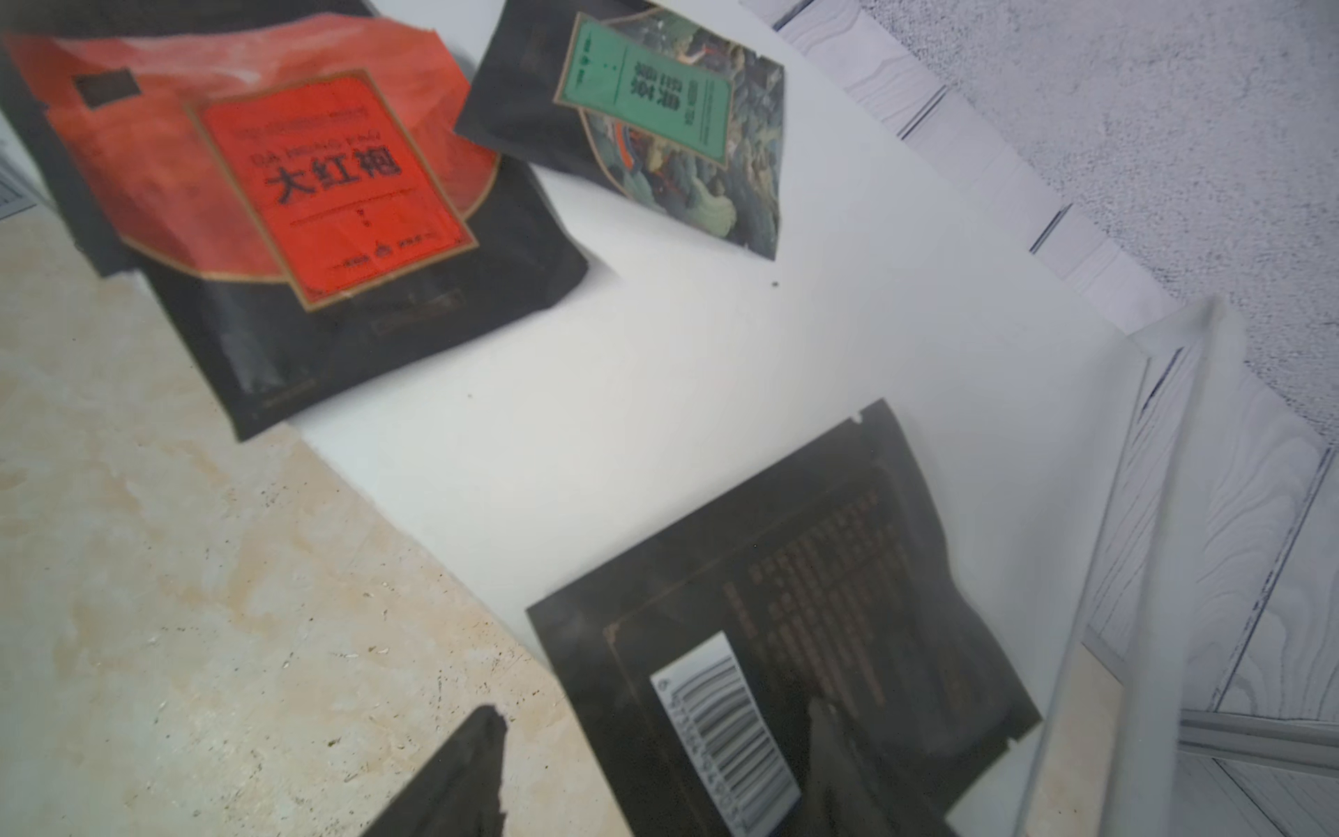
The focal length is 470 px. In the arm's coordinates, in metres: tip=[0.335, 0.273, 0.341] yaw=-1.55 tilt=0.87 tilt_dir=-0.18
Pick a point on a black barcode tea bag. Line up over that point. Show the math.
Black barcode tea bag: pixel (833, 580)
Spot straight below the gripper: (663, 713)
Gap right in the picture ≈ 0.038 m
Gap up in the picture ≈ 0.024 m
Picture right, in the arm's axes = (cos(yaw), sin(yaw)) = (cos(-1.55), sin(-1.55)) = (0.021, -1.000)
Picture up, in the arm's axes = (-sin(yaw), cos(yaw)) = (1.000, 0.021)
Move = gap right · picture right + gap up · picture up = 0.038 · (0.021, -1.000) + 0.024 · (1.000, 0.021) = (0.025, -0.037) m
Goal = tip + move = (0.335, 0.273) + (0.025, -0.037) = (0.360, 0.236) m
Length of the move = √(0.025² + (-0.037)²) = 0.045 m
Lined up to begin with (within 0.02 m)? 0.045 ≥ 0.02, so no
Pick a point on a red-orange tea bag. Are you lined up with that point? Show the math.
Red-orange tea bag: pixel (325, 181)
Spot straight below the gripper: (663, 713)
Gap right in the picture ≈ -0.081 m
Gap up in the picture ≈ 0.101 m
Picture right, in the arm's axes = (cos(yaw), sin(yaw)) = (cos(-1.55), sin(-1.55)) = (0.021, -1.000)
Picture up, in the arm's axes = (-sin(yaw), cos(yaw)) = (1.000, 0.021)
Move = gap right · picture right + gap up · picture up = -0.081 · (0.021, -1.000) + 0.101 · (1.000, 0.021) = (0.099, 0.083) m
Goal = tip + move = (0.335, 0.273) + (0.099, 0.083) = (0.434, 0.356) m
Length of the move = √(0.099² + 0.083²) = 0.129 m
Lined up (within 0.02 m)? 0.129 ≥ 0.02, so no
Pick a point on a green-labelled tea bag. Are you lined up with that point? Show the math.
Green-labelled tea bag: pixel (652, 109)
Spot straight below the gripper: (663, 713)
Gap right in the picture ≈ -0.007 m
Gap up in the picture ≈ 0.145 m
Picture right, in the arm's axes = (cos(yaw), sin(yaw)) = (cos(-1.55), sin(-1.55)) = (0.021, -1.000)
Picture up, in the arm's axes = (-sin(yaw), cos(yaw)) = (1.000, 0.021)
Move = gap right · picture right + gap up · picture up = -0.007 · (0.021, -1.000) + 0.145 · (1.000, 0.021) = (0.145, 0.010) m
Goal = tip + move = (0.335, 0.273) + (0.145, 0.010) = (0.480, 0.283) m
Length of the move = √(0.145² + 0.010²) = 0.145 m
Lined up (within 0.02 m)? 0.145 ≥ 0.02, so no
